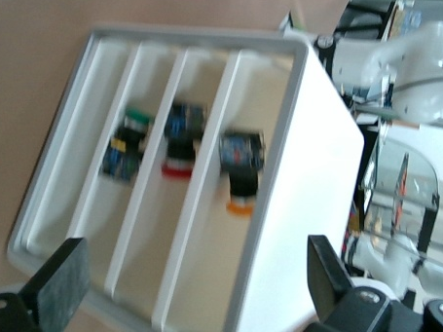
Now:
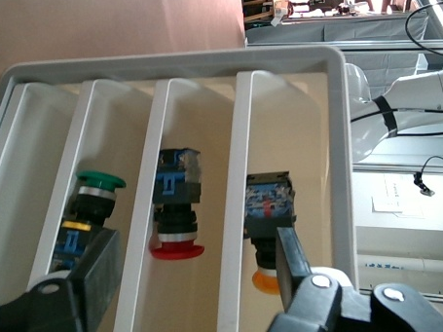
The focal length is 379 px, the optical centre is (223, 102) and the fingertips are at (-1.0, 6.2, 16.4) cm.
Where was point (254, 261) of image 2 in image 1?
[229, 192]
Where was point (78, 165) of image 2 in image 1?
[126, 104]
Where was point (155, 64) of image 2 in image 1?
[180, 37]
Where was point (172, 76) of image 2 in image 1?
[196, 45]
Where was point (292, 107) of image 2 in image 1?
[278, 81]
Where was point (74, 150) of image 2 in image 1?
[122, 94]
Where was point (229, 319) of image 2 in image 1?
[184, 223]
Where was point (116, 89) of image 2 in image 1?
[158, 49]
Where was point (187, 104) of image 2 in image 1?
[207, 67]
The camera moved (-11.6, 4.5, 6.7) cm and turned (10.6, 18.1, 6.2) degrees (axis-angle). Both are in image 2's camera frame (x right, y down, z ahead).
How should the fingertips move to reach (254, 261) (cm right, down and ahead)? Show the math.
Match in image 1: (229, 192)
Lens distortion: small
Corrected for the turn = (229, 192) rotated by (-10.6, -18.1, -6.2) degrees = (117, 282)
Disparity in x = 117 − 254 = -137 px
Pixels from centre = 117 − 223 = -106 px
Depth = (focal length × move right − pixels from centre × move ahead) ÷ disparity = (379 × (-11.6) − (-106) × 6.7) ÷ (-137) = (-4396.4 − (-710.2)) ÷ (-137) = -3686.2 ÷ (-137) = 26.9 cm
Right of the camera ≈ 2.3 cm
Down from the camera ≈ 11.4 cm
From the fingertips = (right, down, depth) − fingertips = (2.3, 11.4, 26.9) − (-1.0, 6.2, 16.4) = (3.3, 5.2, 10.5) cm
Is that point where the fingertips would close? no
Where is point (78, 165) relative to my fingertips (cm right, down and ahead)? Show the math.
Match in image 1: (126, 104)
Lens distortion: small
Corrected for the turn = (126, 104) rotated by (-10.6, -18.1, -6.2) degrees = (-17, 201)
Disparity in x = -17 − 78 = -95 px
Pixels from centre = -17 − 223 = -240 px
Depth = (focal length × move right − pixels from centre × move ahead) ÷ disparity = (379 × (-11.6) − (-240) × 6.7) ÷ (-95) = (-4396.4 − (-1608)) ÷ (-95) = -2788.4 ÷ (-95) = 29.4 cm
Right of the camera = (x − centre x) × depth ÷ focal length = (78 − 223) × 29.4 ÷ 379 = -11.2 cm
Down from the camera = (y − centre y) × depth ÷ focal length = (165 − 102) × 29.4 ÷ 379 = 4.9 cm
From the fingertips = (right, down, depth) − fingertips = (-11.2, 4.9, 29.4) − (-1.0, 6.2, 16.4) = (-10.2, -1.3, 13.0) cm
Is that point where the fingertips would close? no
